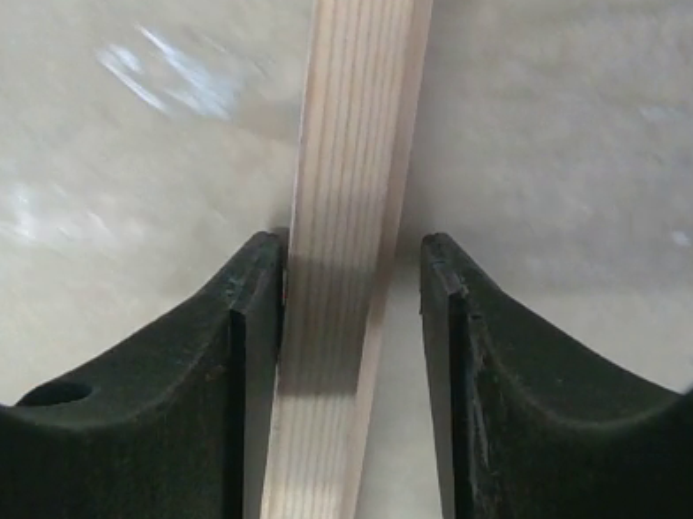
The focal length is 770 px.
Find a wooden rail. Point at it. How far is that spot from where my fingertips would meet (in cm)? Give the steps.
Where the fingertips would meet: at (352, 248), depth ~ 15.0 cm
Wooden rail: at (365, 53), depth ~ 12.9 cm
Ahead = object depth - fingertip depth = 12.9 - 15.0 = -2.1 cm
Right of the fingertips ~ 0.2 cm
Down from the fingertips ~ -3.5 cm
Total distance = sqrt(ahead**2 + right**2 + down**2) = sqrt((-2.1)**2 + 0.2**2 + (-3.5)**2) = 4.1 cm
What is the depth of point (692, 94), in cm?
14.4
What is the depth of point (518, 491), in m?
0.061
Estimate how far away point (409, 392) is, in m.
0.167
